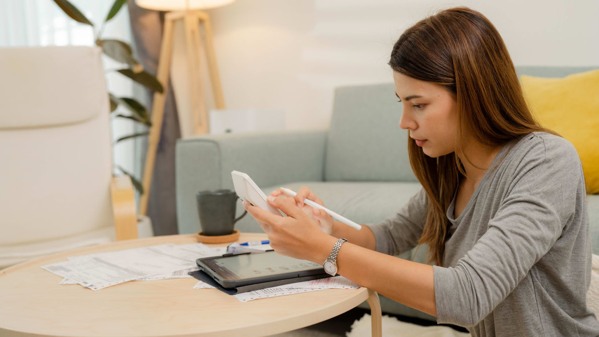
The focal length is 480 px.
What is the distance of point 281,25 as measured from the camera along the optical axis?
9.02 feet

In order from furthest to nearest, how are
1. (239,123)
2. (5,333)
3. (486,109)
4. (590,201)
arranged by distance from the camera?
(239,123), (590,201), (486,109), (5,333)

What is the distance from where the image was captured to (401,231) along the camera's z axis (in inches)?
40.7

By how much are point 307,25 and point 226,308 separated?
2.24 m

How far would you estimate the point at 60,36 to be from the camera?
252cm

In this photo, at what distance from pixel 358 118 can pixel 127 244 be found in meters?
1.32

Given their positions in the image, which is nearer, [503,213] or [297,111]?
[503,213]

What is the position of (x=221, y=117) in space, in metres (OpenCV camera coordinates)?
(-0.39, -0.26, 2.38)

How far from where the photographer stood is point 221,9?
299 cm

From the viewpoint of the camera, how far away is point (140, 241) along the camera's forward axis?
110 cm

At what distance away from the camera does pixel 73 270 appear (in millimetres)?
863

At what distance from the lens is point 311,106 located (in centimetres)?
269

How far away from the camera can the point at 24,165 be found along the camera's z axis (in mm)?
1622

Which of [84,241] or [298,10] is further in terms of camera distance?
[298,10]

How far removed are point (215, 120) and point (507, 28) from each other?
1409 mm

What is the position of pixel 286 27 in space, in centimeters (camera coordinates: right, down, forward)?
(-7, -81, 274)

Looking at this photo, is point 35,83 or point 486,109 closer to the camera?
point 486,109

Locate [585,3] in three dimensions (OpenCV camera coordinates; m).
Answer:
(1.13, -0.65, 1.90)

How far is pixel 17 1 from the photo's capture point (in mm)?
2356

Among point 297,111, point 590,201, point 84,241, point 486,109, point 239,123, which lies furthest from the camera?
point 297,111

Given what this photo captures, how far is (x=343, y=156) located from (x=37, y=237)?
1.25 metres

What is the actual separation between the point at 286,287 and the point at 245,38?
95.0 inches

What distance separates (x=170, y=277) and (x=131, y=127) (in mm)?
2167
